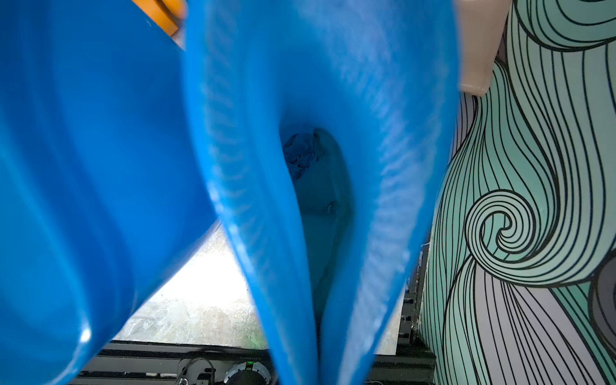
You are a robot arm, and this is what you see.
Range to the spot at (486, 266)?
32.2 cm

distance camera the spot at (490, 30)
34.6 cm

Camera distance of the spot at (238, 292)?
34.0 cm

Which is the closer of the two, the spot at (229, 356) or the spot at (526, 285)?
the spot at (526, 285)

